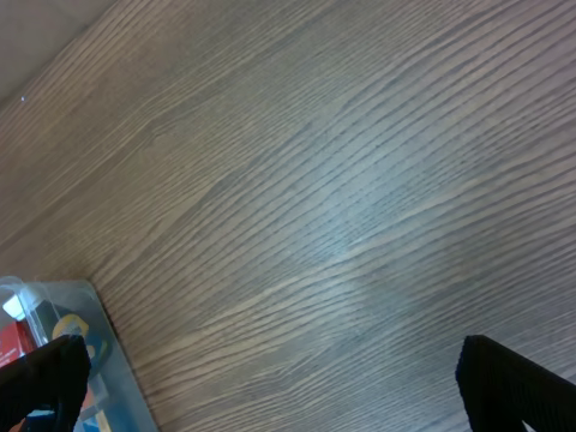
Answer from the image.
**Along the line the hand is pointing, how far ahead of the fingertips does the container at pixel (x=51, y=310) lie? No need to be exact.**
0.24 m more.

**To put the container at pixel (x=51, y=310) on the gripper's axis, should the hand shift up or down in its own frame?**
You'd move down.

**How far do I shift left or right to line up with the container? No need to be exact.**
0.22 m left, roughly.

